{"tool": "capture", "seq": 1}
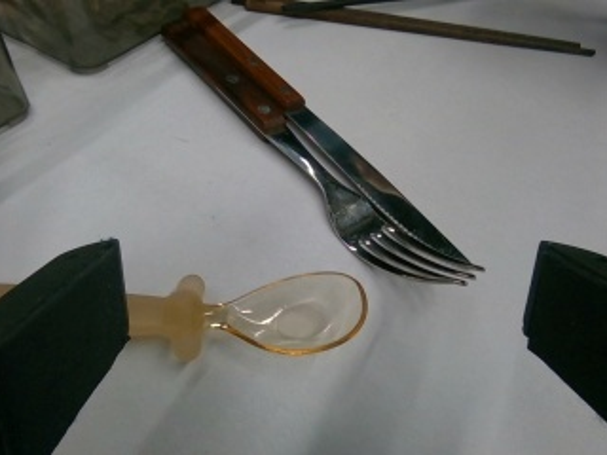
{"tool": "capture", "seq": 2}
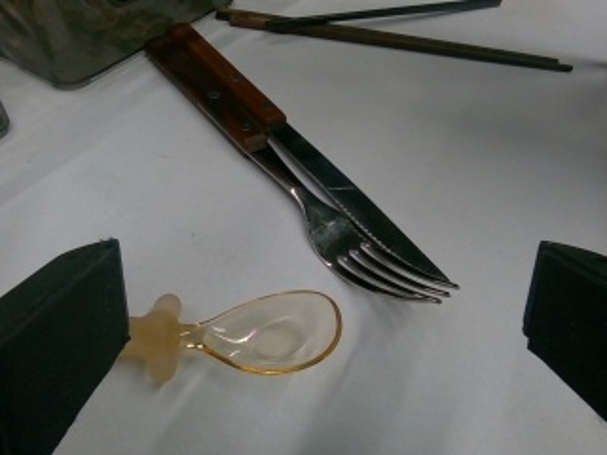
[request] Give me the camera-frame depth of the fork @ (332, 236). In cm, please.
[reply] 16.8
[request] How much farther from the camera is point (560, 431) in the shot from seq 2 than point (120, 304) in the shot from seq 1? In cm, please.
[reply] 5.6
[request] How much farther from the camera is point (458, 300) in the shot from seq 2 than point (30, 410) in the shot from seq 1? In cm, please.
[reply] 10.5
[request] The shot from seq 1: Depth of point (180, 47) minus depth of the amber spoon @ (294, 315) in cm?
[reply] 7.2
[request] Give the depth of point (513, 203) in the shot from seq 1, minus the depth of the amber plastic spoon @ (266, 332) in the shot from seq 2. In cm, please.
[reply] 5.5
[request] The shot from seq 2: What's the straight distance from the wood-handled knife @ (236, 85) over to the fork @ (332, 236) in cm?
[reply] 9.7
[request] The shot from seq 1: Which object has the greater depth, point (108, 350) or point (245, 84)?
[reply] point (245, 84)
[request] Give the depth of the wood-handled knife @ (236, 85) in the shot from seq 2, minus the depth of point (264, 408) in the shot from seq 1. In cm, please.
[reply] 8.7
